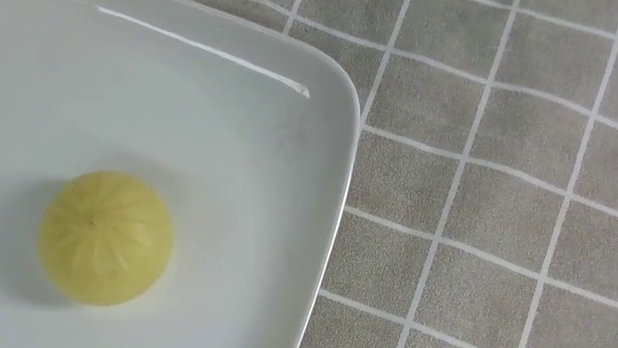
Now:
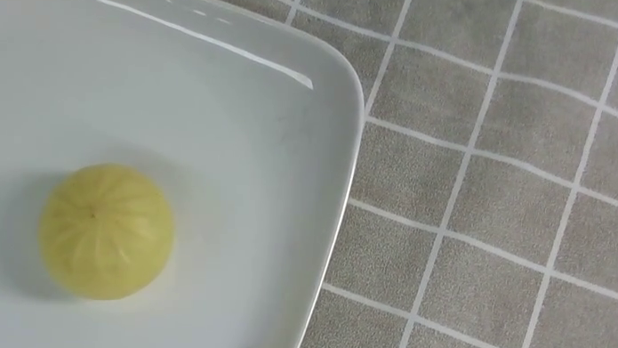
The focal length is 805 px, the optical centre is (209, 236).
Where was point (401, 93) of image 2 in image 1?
[396, 102]
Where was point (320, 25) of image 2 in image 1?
[317, 35]
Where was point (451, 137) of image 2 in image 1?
[445, 145]
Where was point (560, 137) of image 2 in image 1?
[553, 145]
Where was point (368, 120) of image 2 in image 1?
[364, 128]
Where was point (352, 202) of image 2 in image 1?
[348, 210]
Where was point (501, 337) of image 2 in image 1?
[495, 343]
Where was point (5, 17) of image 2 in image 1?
[6, 26]
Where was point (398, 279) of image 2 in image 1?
[394, 286]
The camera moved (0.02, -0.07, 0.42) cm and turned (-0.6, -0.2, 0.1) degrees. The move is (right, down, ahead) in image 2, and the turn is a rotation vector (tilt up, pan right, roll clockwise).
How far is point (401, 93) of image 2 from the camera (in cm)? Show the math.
Match in image 1: (396, 102)
Lens distortion: small
Corrected for the turn = (396, 102) rotated by (0.6, 0.2, -0.1) degrees = (399, 93)
Shift in x = 399 − 401 = -2 px, too small to triangulate
Depth ≈ 37.2 cm
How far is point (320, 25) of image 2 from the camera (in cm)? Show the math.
Match in image 1: (317, 35)
Lens distortion: small
Corrected for the turn = (317, 35) rotated by (0.6, 0.2, -0.1) degrees = (320, 26)
Shift in y = 26 − 25 = 1 px, too small to triangulate
Depth ≈ 38.1 cm
